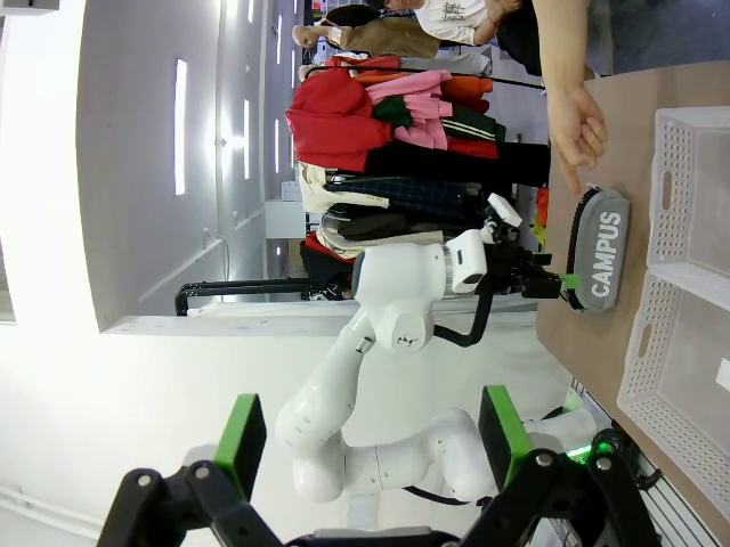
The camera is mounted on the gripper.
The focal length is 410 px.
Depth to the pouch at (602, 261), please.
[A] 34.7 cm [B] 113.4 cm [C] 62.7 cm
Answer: [C]
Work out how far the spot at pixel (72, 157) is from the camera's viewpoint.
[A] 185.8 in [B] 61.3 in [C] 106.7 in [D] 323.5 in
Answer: [B]
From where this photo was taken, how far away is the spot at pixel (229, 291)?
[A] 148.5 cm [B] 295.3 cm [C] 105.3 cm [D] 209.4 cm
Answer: [D]
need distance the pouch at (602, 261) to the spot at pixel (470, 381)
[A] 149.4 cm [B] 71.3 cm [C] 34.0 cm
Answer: [A]
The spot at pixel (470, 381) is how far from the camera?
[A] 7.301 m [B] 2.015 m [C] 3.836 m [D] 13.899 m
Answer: [B]
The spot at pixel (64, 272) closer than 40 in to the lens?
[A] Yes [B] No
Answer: [B]
